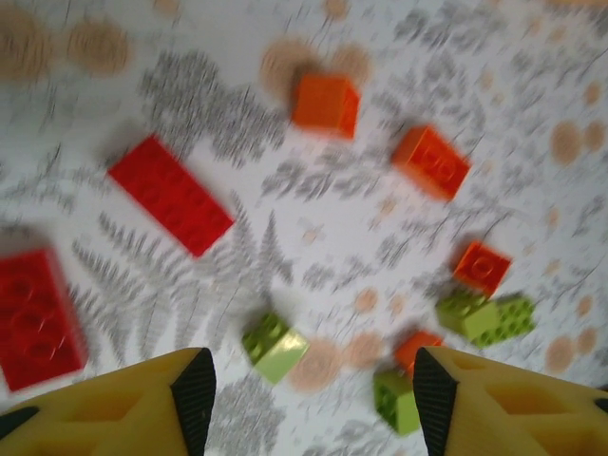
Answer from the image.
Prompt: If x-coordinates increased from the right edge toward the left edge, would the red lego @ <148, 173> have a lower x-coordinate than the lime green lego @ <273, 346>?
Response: No.

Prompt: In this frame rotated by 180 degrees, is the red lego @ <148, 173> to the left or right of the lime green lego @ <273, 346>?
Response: Right.

